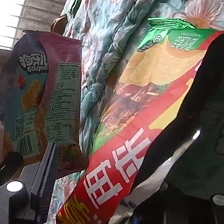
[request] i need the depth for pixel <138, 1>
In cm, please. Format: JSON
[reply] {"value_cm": 21.0}
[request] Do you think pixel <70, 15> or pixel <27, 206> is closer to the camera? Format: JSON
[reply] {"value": "pixel <27, 206>"}
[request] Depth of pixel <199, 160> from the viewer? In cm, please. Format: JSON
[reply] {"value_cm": 13.2}
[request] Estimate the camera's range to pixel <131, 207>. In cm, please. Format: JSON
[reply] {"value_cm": 8.2}
